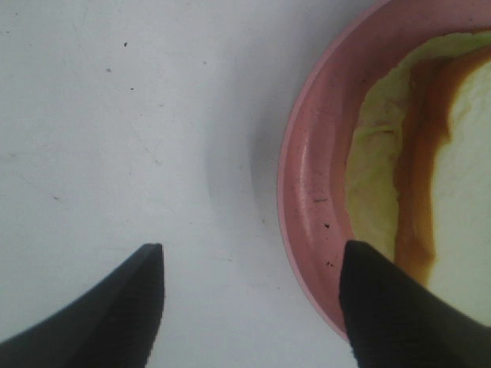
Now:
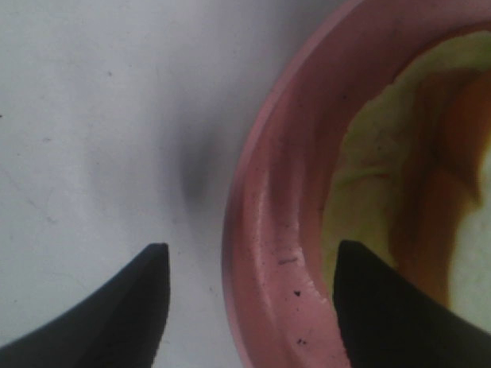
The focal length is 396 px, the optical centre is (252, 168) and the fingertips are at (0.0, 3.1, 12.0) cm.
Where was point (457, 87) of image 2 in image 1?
[437, 66]
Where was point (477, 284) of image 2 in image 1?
[450, 197]
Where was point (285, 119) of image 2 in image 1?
[322, 93]
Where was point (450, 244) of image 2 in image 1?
[431, 168]
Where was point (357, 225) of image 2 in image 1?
[371, 168]
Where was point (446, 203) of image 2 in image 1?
[427, 141]
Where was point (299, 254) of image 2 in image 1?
[328, 195]
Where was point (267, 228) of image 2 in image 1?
[307, 173]
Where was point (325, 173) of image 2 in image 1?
[348, 133]
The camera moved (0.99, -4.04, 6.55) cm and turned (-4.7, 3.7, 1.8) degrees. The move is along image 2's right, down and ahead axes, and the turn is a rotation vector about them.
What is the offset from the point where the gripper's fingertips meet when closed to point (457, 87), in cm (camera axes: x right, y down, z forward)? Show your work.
In image 1: (437, 66)
Lens distortion: small
With the camera's turn undone = (437, 66) rotated by (4.7, -3.7, -1.8) degrees = (407, 28)
Shift in y = 28 - 87 = -59 px
Pixels from centre = 28 - 168 = -140 px
Depth = (focal length · move down - pixels from centre · move ahead) / shift = (396 · (-4.04) - (-140) · 6.55) / (-59) = (-1599.84 - (-917)) / (-59) = -682.84 / (-59) = 11.6 cm
Right of the camera = (x - centre x) · depth / focal length = (457 - 252) · 11.6 / 396 = 6.0 cm
Down from the camera = (y - centre y) · depth / focal length = (87 - 168) · 11.6 / 396 = -2.4 cm
Offset = (right, down, depth) - fingertips = (6.0, -2.4, 11.6) - (0.0, 3.1, 12.0) = (6.0, -5.5, -0.4) cm
Between the fingers? no
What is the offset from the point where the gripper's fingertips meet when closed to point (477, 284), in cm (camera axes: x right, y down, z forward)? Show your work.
In image 1: (450, 197)
Lens distortion: small
With the camera's turn undone = (450, 197) rotated by (4.7, -3.7, -1.8) degrees = (419, 158)
Shift in y = 158 - 284 = -126 px
Pixels from centre = 158 - 168 = -10 px
Depth = (focal length · move down - pixels from centre · move ahead) / shift = (396 · (-4.04) - (-10) · 6.55) / (-126) = (-1599.84 - (-65.5)) / (-126) = -1534.34 / (-126) = 12.2 cm
Right of the camera = (x - centre x) · depth / focal length = (477 - 252) · 12.2 / 396 = 6.9 cm
Down from the camera = (y - centre y) · depth / focal length = (284 - 168) · 12.2 / 396 = 3.6 cm
Offset = (right, down, depth) - fingertips = (6.9, 3.6, 12.2) - (0.0, 3.1, 12.0) = (6.9, 0.5, 0.2) cm
Between the fingers? no
